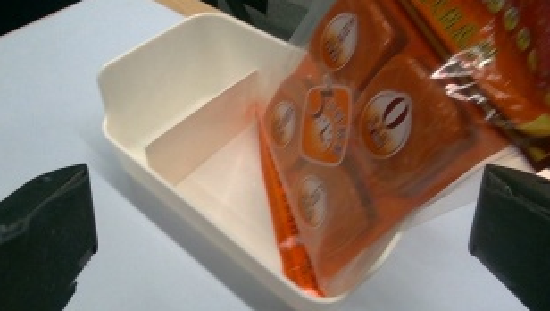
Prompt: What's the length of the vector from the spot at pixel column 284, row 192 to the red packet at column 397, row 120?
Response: approximately 125 millimeters

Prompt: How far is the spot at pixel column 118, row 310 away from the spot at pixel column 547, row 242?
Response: approximately 262 millimeters

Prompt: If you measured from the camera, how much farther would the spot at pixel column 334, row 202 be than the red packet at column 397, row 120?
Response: approximately 42 millimeters

